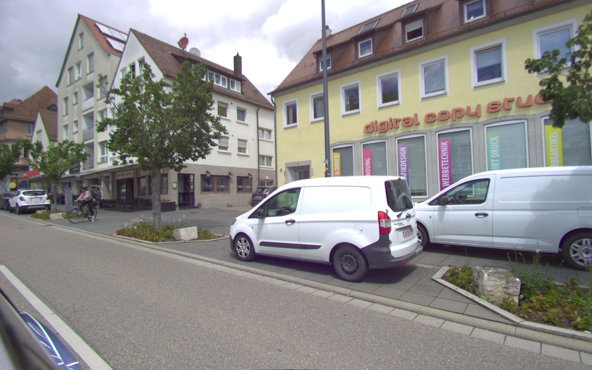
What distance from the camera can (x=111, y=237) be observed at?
33.6ft

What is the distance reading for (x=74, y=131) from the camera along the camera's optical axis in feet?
99.9

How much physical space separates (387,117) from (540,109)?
5719 millimetres

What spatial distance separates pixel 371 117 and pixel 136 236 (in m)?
11.5

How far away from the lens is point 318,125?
1722 centimetres

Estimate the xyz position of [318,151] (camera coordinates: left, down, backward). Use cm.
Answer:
(-154, -174, -1719)

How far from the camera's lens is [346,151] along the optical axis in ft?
53.4

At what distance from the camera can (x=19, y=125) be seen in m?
41.1

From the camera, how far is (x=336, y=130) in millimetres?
16499

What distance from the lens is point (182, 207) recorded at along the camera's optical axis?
895 inches

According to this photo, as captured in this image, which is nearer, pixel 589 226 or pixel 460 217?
pixel 589 226

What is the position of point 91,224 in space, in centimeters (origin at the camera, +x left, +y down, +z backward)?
(937, 183, -1440)

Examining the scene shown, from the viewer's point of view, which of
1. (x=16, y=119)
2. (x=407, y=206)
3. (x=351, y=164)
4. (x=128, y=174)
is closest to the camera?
(x=407, y=206)

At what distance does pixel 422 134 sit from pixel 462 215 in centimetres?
818

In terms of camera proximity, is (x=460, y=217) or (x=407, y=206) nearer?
(x=407, y=206)

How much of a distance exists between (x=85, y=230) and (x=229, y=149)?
13662mm

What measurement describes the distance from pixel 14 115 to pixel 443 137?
2024 inches

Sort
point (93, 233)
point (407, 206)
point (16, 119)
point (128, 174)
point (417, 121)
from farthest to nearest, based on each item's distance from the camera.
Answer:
point (16, 119), point (128, 174), point (417, 121), point (93, 233), point (407, 206)

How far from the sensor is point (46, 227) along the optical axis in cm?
1388

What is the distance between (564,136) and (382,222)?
10.4 metres

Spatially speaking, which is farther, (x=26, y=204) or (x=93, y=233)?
(x=26, y=204)

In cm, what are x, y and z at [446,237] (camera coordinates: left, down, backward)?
(-331, 112, -658)

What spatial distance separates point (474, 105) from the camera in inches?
490
